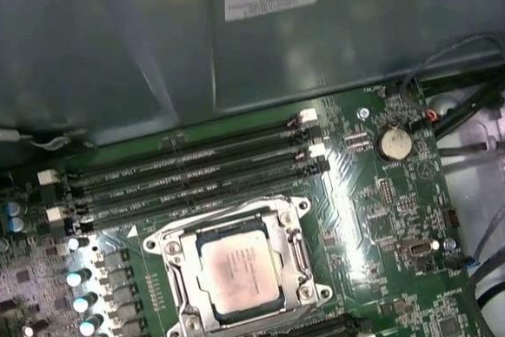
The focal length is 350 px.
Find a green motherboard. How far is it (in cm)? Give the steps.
Location: (353, 155)
Endpoints: (9, 330), (459, 241)
Apparent size = √((459 - 9)² + (330 - 241)²) = 459 px
True size ≈ 28.0 cm
Distance = focal length × true size / apparent size = 350 × 28.0 / 459 = 21.4 cm
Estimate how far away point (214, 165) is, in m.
0.207
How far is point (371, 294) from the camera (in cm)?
21.8
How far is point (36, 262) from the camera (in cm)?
19.9
